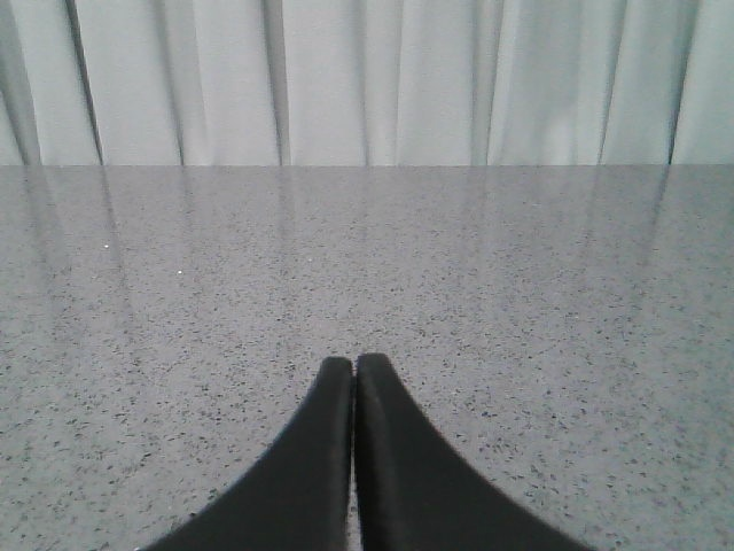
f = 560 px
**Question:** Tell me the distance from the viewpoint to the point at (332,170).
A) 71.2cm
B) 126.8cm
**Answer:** A)

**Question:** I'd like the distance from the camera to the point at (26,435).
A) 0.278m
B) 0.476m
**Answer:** A)

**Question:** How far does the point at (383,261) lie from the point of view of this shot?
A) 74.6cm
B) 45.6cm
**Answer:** B)

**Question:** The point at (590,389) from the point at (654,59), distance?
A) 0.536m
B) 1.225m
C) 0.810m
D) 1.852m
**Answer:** A)

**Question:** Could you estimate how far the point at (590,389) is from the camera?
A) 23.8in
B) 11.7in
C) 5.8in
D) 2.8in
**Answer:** B)

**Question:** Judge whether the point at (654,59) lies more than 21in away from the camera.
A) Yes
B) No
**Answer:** A)

